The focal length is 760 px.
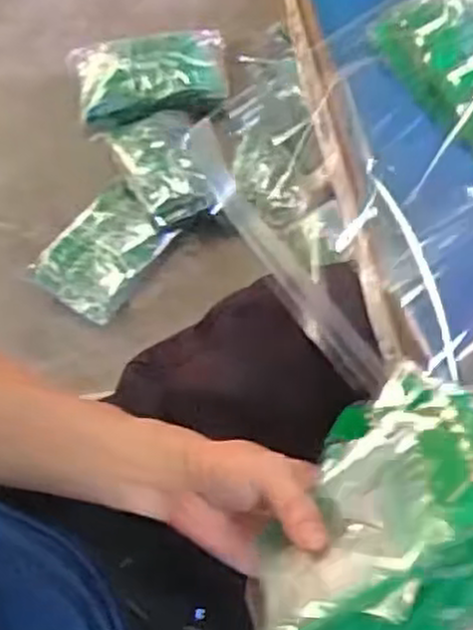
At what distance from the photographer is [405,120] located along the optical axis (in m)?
0.549

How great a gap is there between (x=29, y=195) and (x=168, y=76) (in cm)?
34.0

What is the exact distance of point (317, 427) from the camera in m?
0.510

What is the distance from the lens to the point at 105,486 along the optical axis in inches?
19.10

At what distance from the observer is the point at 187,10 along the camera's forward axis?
1.683m

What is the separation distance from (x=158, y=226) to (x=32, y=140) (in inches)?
13.70

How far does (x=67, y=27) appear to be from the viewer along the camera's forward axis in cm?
167.3

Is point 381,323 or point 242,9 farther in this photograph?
point 242,9

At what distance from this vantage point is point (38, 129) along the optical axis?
153.3cm

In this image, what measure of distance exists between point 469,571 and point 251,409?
0.737ft

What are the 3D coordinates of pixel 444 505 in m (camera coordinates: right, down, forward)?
(0.102, 0.093, 0.359)

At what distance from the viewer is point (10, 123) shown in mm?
1567

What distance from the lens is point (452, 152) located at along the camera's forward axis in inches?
21.18

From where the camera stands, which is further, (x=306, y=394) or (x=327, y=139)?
(x=327, y=139)

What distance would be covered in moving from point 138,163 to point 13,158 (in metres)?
0.271

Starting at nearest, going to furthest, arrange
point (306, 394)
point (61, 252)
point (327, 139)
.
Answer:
point (306, 394) < point (327, 139) < point (61, 252)

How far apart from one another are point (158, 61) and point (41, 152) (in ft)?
0.911

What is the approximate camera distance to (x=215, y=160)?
135.7 cm

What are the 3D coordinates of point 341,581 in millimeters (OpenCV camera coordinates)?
(52, 134, 367)

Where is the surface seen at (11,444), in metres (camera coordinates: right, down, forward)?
(-0.140, 0.082, 0.487)

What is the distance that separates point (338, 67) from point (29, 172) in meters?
1.030

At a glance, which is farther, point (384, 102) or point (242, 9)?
point (242, 9)

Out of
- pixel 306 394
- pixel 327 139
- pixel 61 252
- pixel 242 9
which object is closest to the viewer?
pixel 306 394
